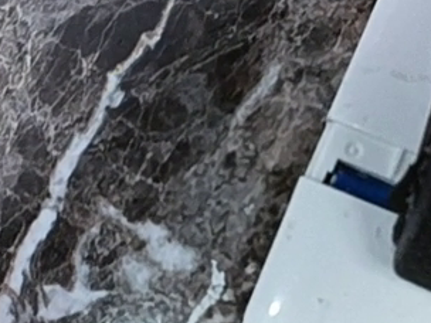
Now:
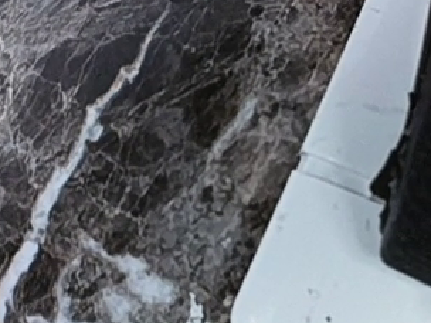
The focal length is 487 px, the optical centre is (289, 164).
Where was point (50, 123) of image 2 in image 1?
[69, 90]
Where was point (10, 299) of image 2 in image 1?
[27, 268]
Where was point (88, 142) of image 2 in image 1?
[108, 108]
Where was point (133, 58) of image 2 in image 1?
[155, 24]
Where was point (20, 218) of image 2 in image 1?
[38, 186]
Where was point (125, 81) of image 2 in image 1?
[146, 47]
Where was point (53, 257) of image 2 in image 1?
[71, 224]
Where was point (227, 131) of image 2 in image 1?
[251, 96]
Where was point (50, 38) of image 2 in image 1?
[69, 5]
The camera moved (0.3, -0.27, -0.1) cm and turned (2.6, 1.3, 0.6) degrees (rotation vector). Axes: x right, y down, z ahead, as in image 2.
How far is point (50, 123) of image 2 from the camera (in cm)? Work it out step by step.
In image 1: (69, 90)
Lens distortion: too large to triangulate
Estimated depth ~ 11.6 cm
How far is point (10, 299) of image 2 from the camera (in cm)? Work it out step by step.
In image 1: (27, 268)
Lens distortion: too large to triangulate
Estimated depth ~ 10.6 cm
